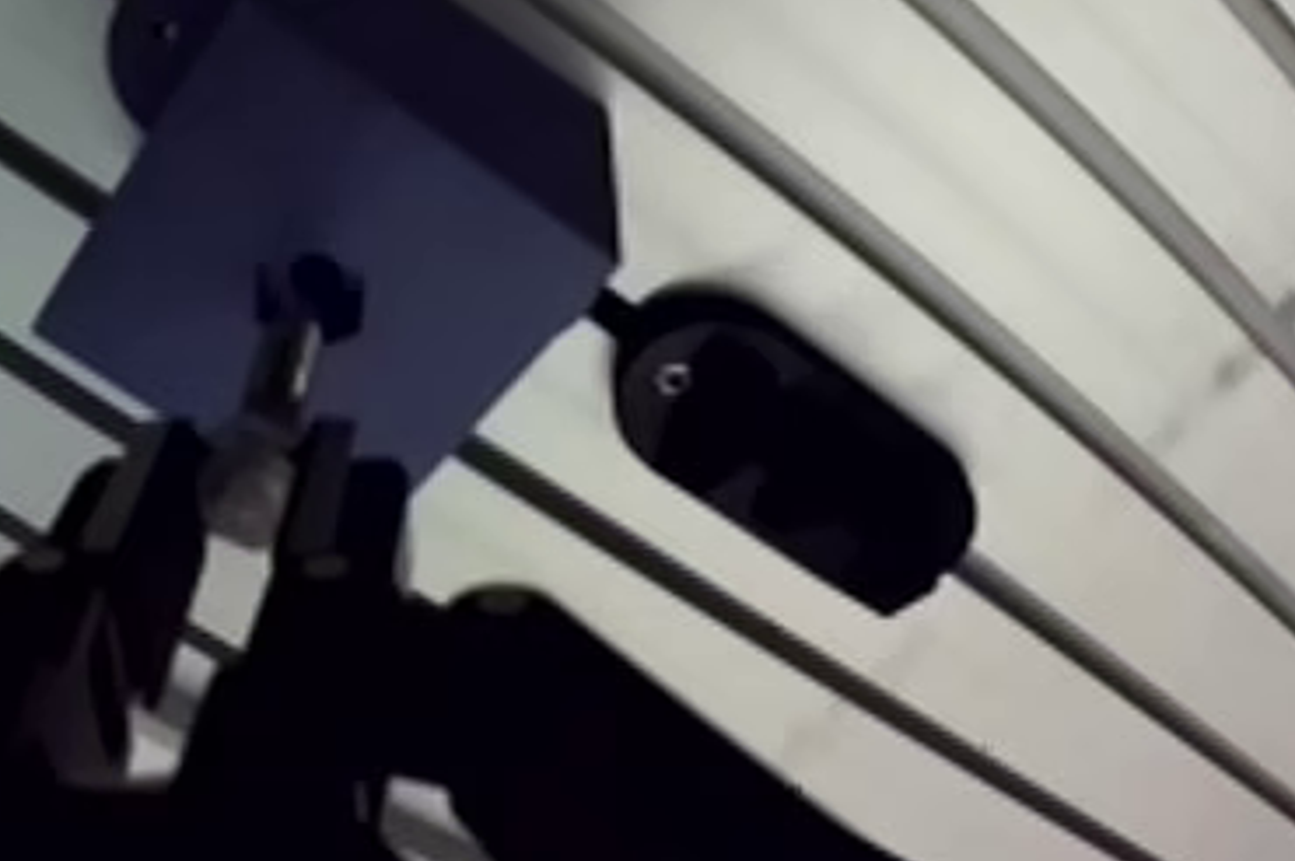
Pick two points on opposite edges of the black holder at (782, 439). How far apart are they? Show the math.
Actual size ≈ 4.5 cm
Edge pixels: (722, 513), (833, 359)
Size in the image = √((833 − 722)² + (513 − 359)²) = 190 px
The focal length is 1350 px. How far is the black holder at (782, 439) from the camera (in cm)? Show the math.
Distance = focal length × actual size / size in the image = 1350 × 4.5 / 190 = 32.0 cm
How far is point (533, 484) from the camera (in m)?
0.333
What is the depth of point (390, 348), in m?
0.228
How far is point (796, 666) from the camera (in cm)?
35.6
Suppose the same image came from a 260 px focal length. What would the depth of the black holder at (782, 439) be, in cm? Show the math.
Distance = focal length × actual size / size in the image = 260 × 4.5 / 190 = 6.2 cm
